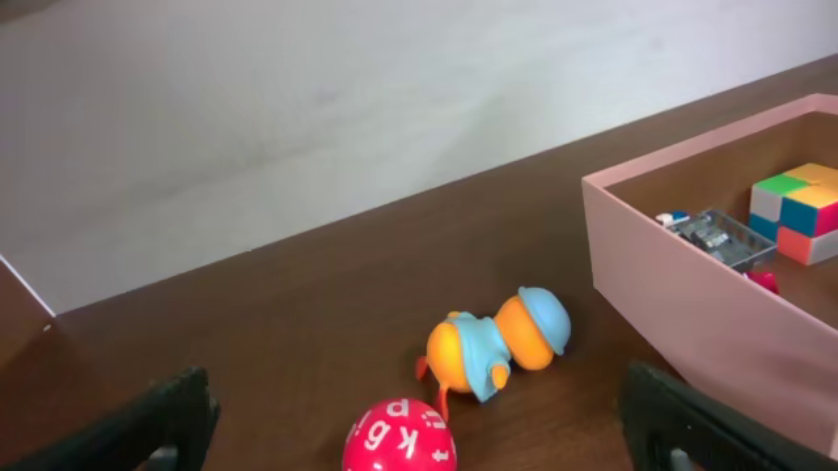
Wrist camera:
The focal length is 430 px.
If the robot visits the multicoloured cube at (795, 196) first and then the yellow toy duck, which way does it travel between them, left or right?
Left.

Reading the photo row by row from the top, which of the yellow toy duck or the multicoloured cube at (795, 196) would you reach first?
The multicoloured cube.

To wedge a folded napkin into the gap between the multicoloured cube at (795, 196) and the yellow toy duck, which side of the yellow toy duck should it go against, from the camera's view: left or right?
Right.

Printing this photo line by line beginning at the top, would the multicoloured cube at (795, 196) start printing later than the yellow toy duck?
No.

